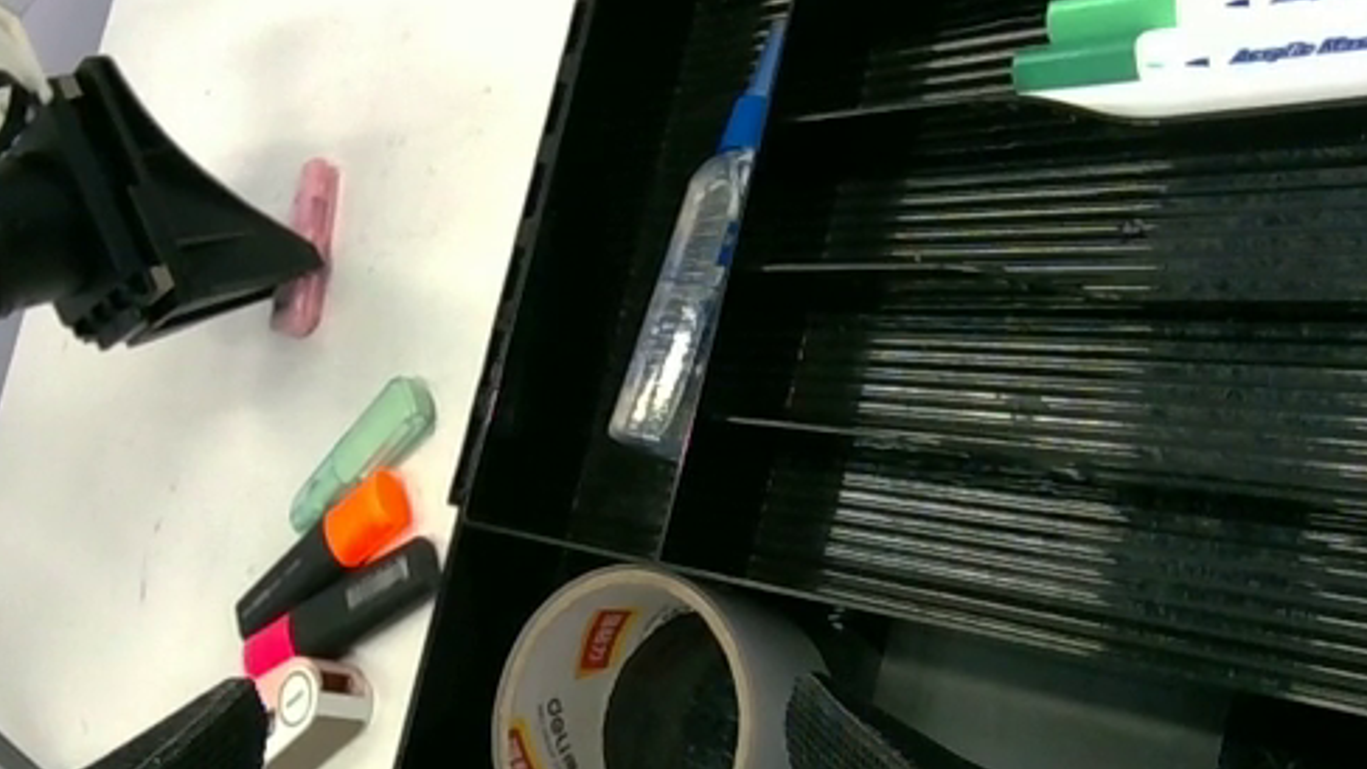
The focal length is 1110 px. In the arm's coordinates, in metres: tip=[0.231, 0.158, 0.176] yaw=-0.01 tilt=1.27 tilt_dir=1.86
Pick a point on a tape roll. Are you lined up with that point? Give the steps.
Tape roll: at (649, 722)
Spot straight below the gripper: (997, 751)
Offset right in the picture ≈ -0.103 m
Offset up in the picture ≈ 0.015 m
Picture right, in the arm's axes = (cos(yaw), sin(yaw)) = (cos(-0.01), sin(-0.01)) = (1.000, -0.010)
Picture up, in the arm's axes = (-sin(yaw), cos(yaw)) = (0.010, 1.000)
Move = offset right × picture right + offset up × picture up = -0.103 × (1.000, -0.010) + 0.015 × (0.010, 1.000) = (-0.103, 0.016) m
Target = tip + move = (0.231, 0.158) + (-0.103, 0.016) = (0.128, 0.174) m
Length of the move = √((-0.103)² + 0.016²) = 0.104 m
Lined up (within 0.02 m)? 0.104 ≥ 0.02, so no
